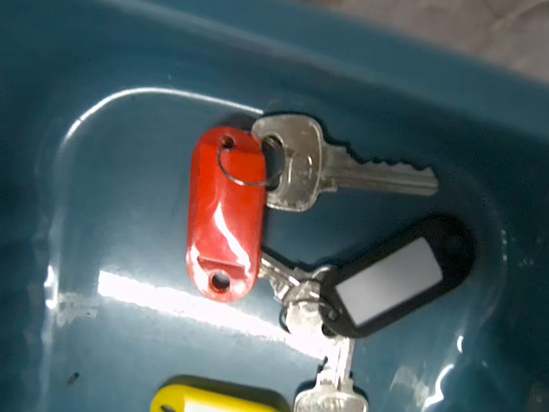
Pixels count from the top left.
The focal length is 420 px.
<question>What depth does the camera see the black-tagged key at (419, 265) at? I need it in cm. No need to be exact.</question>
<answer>12cm.</answer>
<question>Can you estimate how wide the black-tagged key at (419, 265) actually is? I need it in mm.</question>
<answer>21mm.</answer>
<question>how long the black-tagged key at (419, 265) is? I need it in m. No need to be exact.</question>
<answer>0.05m.</answer>
